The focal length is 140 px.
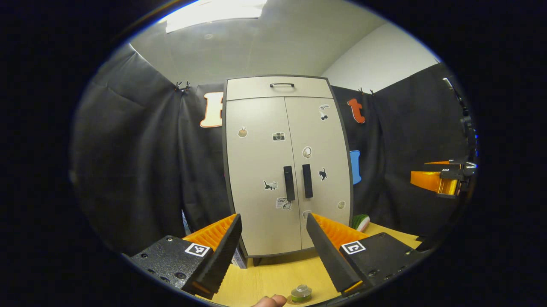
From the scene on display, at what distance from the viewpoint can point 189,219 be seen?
655 millimetres

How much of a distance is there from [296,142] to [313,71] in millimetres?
2415

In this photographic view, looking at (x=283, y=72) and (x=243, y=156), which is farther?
(x=283, y=72)

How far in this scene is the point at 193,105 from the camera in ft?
2.567

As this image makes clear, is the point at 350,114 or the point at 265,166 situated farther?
the point at 350,114

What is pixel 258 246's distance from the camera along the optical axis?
1.392 ft

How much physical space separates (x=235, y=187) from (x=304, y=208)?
26.2cm

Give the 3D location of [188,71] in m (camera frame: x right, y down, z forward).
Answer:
(-1.521, -1.734, 1.666)

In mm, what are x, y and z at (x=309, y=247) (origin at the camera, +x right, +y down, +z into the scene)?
(158, 449, 438)

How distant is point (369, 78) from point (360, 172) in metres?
1.449

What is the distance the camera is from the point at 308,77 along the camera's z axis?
53.6cm

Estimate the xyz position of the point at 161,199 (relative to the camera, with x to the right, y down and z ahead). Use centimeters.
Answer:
(-56.4, 25.5, 49.0)

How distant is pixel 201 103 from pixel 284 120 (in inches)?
26.19

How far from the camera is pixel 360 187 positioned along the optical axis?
2.829ft

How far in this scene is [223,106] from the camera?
49.4 centimetres

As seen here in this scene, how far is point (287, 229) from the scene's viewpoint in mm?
443

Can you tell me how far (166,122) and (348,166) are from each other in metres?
0.985

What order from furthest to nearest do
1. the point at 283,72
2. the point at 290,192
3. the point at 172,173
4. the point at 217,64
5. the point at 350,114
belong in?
1. the point at 283,72
2. the point at 217,64
3. the point at 350,114
4. the point at 172,173
5. the point at 290,192

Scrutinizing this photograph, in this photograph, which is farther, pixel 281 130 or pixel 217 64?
pixel 217 64

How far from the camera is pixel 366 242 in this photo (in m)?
0.059

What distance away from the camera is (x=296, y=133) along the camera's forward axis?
0.488 m

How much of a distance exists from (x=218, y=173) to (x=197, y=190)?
19.5cm

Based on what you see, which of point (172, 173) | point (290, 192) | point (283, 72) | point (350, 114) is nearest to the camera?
point (290, 192)
